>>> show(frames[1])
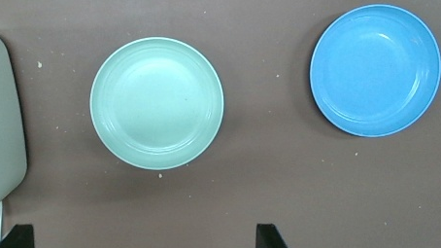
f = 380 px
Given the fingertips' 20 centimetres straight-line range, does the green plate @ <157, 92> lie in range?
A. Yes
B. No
B.
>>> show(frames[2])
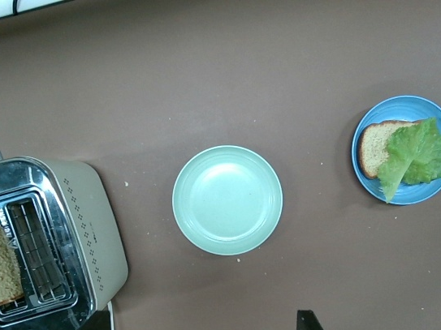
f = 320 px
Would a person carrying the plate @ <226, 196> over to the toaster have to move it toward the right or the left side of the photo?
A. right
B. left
B.
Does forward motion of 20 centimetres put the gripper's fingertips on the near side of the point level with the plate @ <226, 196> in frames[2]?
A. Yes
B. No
A.
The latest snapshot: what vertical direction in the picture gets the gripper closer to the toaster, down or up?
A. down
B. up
B.
